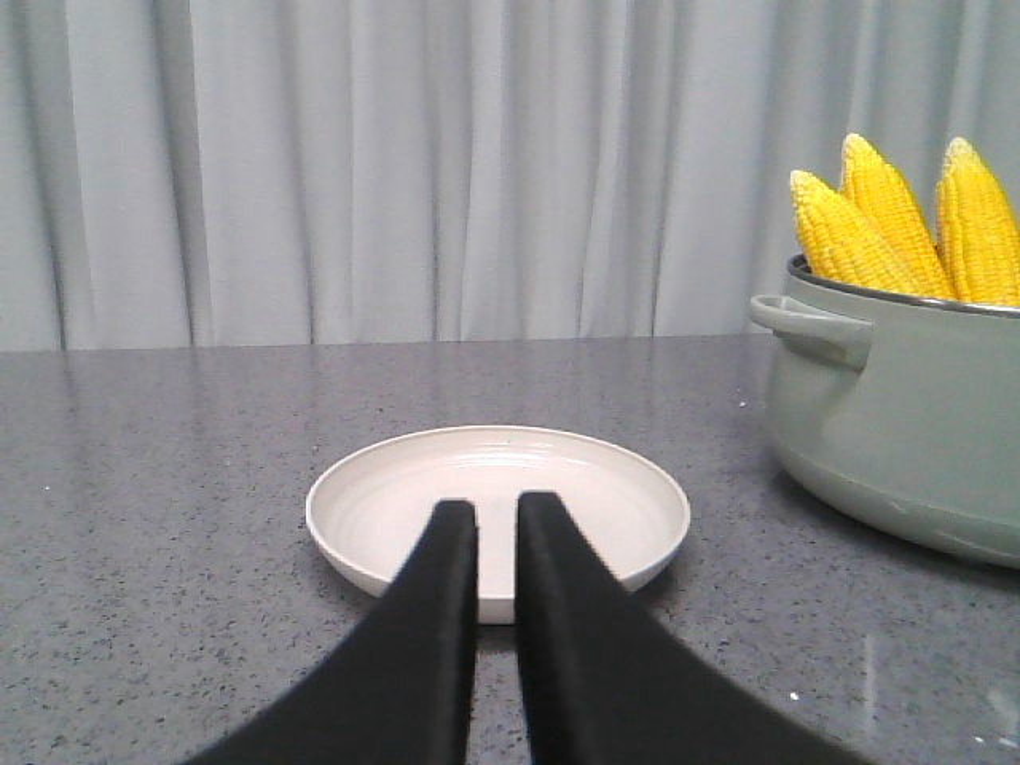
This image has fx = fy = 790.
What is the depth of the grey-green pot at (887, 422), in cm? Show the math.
Physical span ≈ 12.0 cm
Edge pixels: (863, 521), (918, 298)
Span in the image = sqrt((918 - 863)^2 + (521 - 298)^2) = 230 px
Depth = focal length * physical span / span in the image = 790 * 12.0 / 230 = 41.2 cm
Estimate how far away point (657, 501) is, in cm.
43.3
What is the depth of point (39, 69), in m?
0.756
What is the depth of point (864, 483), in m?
0.408
